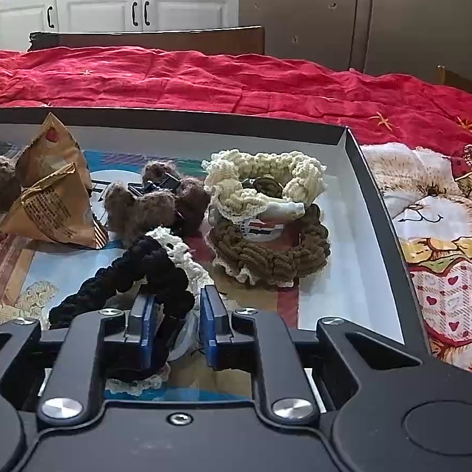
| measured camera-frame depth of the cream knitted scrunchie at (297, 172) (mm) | 208 |
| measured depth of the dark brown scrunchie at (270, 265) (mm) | 179 |
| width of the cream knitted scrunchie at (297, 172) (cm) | 6 |
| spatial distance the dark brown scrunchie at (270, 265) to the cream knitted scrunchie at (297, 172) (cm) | 6 |
